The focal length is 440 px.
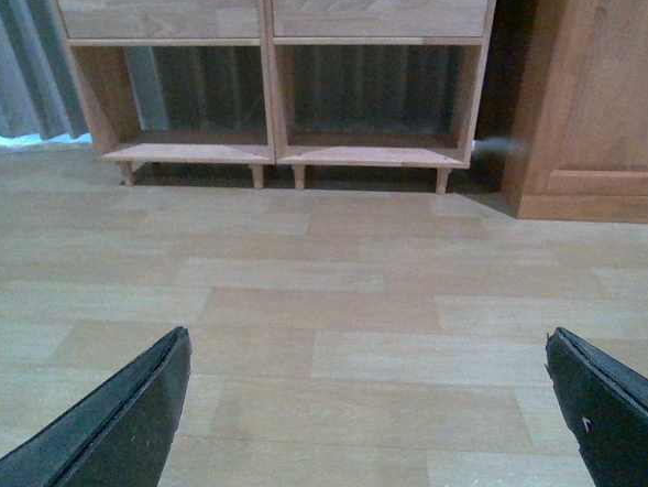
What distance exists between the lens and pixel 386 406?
711 mm

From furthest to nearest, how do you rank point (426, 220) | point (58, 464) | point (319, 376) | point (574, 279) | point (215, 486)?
point (426, 220) > point (574, 279) > point (319, 376) > point (215, 486) > point (58, 464)

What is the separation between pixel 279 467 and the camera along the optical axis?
24.65 inches

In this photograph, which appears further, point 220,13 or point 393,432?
point 220,13

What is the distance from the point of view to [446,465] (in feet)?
2.04

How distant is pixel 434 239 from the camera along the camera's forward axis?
113.9 cm

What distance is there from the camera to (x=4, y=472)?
0.06 metres

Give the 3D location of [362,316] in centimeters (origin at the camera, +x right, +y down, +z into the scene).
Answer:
(7.9, 15.0, 89.7)

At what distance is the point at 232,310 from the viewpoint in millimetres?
918

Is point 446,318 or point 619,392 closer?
point 619,392

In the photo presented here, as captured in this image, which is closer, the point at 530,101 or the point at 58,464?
the point at 58,464

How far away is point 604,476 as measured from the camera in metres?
0.08

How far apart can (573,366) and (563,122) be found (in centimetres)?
119.2

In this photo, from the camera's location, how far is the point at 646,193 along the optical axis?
3.795ft

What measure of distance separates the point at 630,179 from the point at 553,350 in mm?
1306

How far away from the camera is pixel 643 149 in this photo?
110.0 centimetres

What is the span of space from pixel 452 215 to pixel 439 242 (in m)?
0.16

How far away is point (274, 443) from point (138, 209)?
89.6 cm

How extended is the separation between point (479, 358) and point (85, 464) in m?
0.82

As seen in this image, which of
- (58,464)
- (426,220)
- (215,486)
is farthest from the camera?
(426,220)

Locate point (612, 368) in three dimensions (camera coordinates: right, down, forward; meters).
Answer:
(0.055, 0.024, 0.082)

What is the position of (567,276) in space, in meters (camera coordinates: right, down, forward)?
(0.558, 0.075, 0.991)

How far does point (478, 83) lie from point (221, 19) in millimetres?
707
